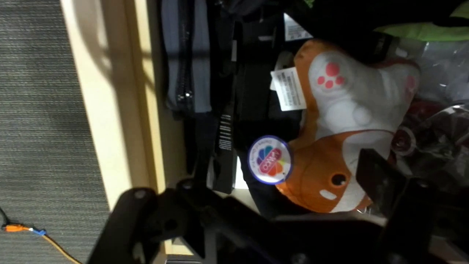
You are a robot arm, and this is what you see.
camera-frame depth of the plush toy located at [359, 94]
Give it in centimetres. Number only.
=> 18
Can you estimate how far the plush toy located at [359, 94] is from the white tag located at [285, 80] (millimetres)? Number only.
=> 53
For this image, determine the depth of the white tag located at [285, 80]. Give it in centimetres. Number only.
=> 20
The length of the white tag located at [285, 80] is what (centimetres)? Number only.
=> 3
